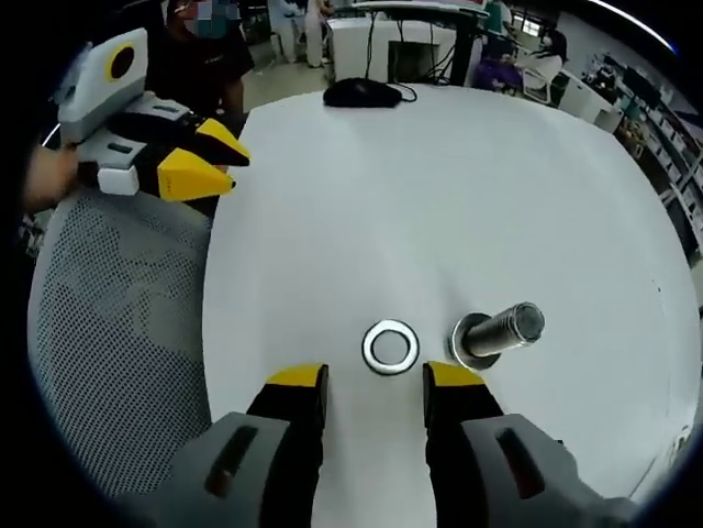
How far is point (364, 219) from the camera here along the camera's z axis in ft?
0.605

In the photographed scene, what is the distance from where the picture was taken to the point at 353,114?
266 millimetres

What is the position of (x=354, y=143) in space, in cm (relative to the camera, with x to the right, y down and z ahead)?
(-1.1, -13.2, 23.3)

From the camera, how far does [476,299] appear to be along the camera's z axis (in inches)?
5.94

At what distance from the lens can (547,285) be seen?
15.2 cm

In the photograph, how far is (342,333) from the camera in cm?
14.5

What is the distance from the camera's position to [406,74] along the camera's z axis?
1.639m

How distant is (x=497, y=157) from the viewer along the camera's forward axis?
0.223 m

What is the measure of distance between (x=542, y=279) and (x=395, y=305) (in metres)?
0.130

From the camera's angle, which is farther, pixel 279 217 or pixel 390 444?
pixel 279 217

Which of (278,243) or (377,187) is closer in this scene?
(278,243)

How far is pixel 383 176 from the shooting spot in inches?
8.12

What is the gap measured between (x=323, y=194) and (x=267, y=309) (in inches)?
4.33

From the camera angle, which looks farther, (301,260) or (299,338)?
(301,260)

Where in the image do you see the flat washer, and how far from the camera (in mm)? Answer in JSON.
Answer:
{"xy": [391, 345], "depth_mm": 140}

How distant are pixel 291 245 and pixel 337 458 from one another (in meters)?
0.158

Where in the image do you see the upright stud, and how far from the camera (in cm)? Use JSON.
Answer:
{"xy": [500, 331], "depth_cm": 8.7}

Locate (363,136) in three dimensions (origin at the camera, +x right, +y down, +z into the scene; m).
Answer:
(-0.001, -0.144, 0.239)

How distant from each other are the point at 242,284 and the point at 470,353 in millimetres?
168
